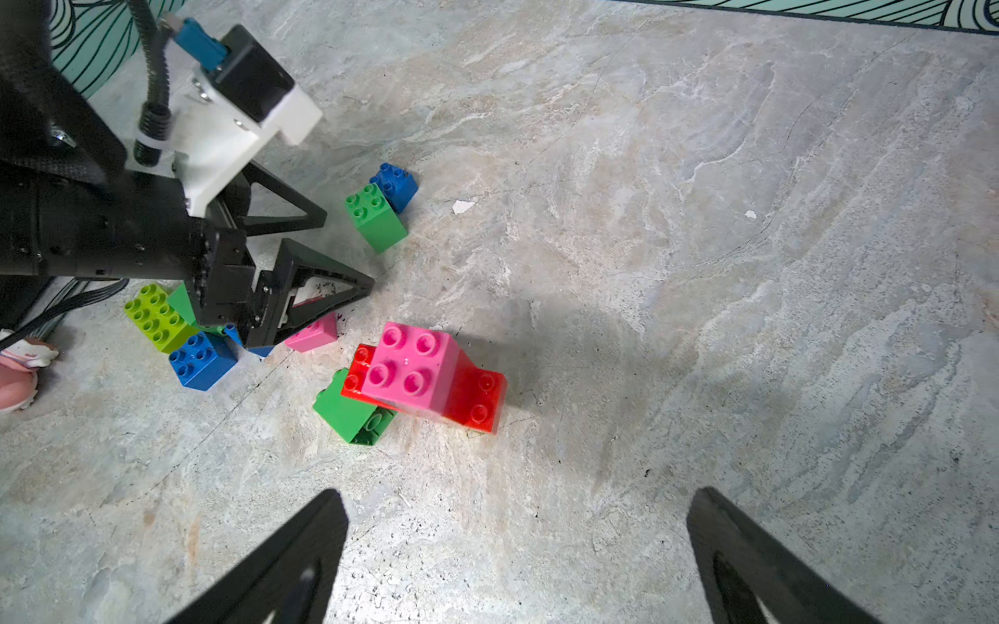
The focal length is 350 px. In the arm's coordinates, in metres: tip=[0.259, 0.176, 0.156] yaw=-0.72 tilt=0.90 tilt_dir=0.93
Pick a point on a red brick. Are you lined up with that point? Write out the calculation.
Red brick: at (482, 399)
Where the gripper would land if it went straight down: (532, 493)
Offset right in the image ≈ -0.025 m
Offset up in the image ≈ 0.047 m
Image right, in the arm's axes = (cos(yaw), sin(yaw)) = (cos(-0.72), sin(-0.72)) = (0.752, -0.659)
Image up, in the arm's axes = (-sin(yaw), cos(yaw)) = (0.659, 0.752)
Move = offset right × image right + offset up × image up = -0.025 × (0.752, -0.659) + 0.047 × (0.659, 0.752) = (0.012, 0.052) m
New position = tip + move = (0.259, 0.176) + (0.012, 0.052) = (0.271, 0.228) m
Distance to move = √(0.012² + 0.052²) = 0.053 m
Lined up (within 0.02 m)? 0.053 ≥ 0.02, so no
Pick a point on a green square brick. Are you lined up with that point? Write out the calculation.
Green square brick: at (375, 217)
Where the gripper would land if it went straight down: (532, 493)
Offset right in the image ≈ -0.125 m
Offset up in the image ≈ 0.192 m
Image right, in the arm's axes = (cos(yaw), sin(yaw)) = (cos(-0.72), sin(-0.72)) = (0.752, -0.659)
Image up, in the arm's axes = (-sin(yaw), cos(yaw)) = (0.659, 0.752)
Move = offset right × image right + offset up × image up = -0.125 × (0.752, -0.659) + 0.192 × (0.659, 0.752) = (0.033, 0.227) m
New position = tip + move = (0.259, 0.176) + (0.033, 0.227) = (0.292, 0.403) m
Distance to move = √(0.033² + 0.227²) = 0.229 m
Lined up (within 0.02 m)? 0.229 ≥ 0.02, so no
